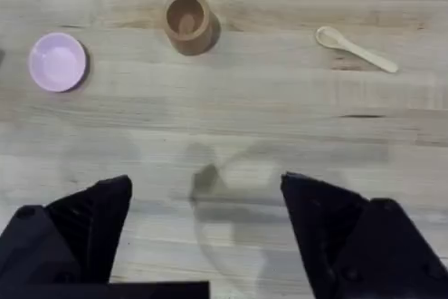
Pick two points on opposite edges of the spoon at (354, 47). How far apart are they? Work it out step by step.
Physical size ≈ 10.9 cm
Edge pixels: (316, 32), (397, 65)
Size in the image = sqrt((397 - 316)^2 + (65 - 32)^2) = 87 px
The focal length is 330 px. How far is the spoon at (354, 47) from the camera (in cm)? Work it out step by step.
Depth = focal length * physical size / size in the image = 330 * 10.9 / 87 = 41.3 cm
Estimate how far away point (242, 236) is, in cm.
43.2
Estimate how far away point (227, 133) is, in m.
0.435
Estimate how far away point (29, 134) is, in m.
0.455
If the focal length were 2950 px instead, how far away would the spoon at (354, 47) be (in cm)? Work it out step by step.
Depth = focal length * physical size / size in the image = 2950 * 10.9 / 87 = 369.6 cm
